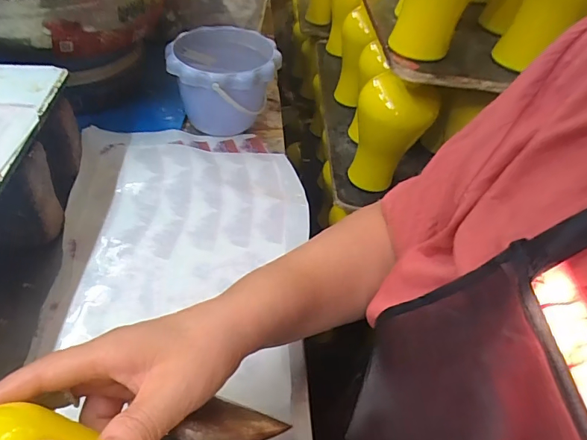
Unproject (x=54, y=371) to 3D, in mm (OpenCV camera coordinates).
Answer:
(-132, 84, 216)

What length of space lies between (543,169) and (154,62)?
59.9 cm

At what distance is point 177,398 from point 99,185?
378mm

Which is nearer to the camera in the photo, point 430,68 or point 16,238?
point 16,238

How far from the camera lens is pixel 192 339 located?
0.777ft

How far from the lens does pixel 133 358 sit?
22.7 centimetres

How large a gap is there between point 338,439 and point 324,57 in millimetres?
848

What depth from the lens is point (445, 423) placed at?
0.750 ft

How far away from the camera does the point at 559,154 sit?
228 mm

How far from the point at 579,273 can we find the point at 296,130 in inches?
41.47

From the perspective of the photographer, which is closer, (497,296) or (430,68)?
(497,296)

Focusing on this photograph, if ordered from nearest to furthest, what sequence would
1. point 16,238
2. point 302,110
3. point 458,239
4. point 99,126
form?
point 458,239, point 16,238, point 99,126, point 302,110

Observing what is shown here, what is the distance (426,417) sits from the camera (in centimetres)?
23.9

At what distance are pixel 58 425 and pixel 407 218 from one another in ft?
0.91

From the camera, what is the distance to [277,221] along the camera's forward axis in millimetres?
514

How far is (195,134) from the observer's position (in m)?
0.62

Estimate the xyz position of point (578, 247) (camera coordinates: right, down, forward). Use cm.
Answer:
(12.2, 1.2, 20.7)

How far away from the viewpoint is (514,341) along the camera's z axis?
0.21 m

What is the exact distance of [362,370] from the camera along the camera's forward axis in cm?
45.8

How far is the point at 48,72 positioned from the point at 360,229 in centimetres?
37.7

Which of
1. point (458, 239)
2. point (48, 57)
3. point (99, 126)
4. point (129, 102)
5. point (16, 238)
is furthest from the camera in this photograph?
point (129, 102)

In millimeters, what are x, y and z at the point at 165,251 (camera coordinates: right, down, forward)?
(-145, 36, 460)
